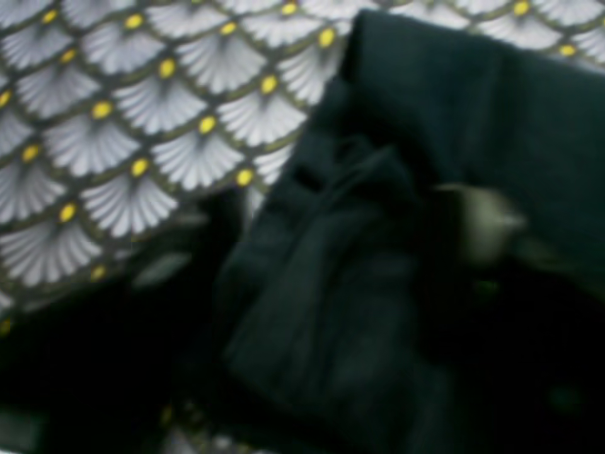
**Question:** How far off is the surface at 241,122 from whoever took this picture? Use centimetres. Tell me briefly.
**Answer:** The surface at 241,122 sits 10.8 centimetres from the camera.

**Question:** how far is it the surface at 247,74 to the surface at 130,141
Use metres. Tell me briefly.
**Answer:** From the surface at 247,74 to the surface at 130,141 it is 0.043 metres.

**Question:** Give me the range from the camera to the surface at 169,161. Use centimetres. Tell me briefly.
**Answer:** The surface at 169,161 has a depth from the camera of 11.3 centimetres.

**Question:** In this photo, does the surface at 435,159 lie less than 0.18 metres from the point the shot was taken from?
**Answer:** yep

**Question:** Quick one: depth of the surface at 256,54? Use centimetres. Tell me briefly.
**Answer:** From where the picture was taken, the surface at 256,54 is about 12.0 centimetres away.

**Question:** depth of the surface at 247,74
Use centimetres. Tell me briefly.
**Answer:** In this image, the depth of the surface at 247,74 is roughly 11.8 centimetres.

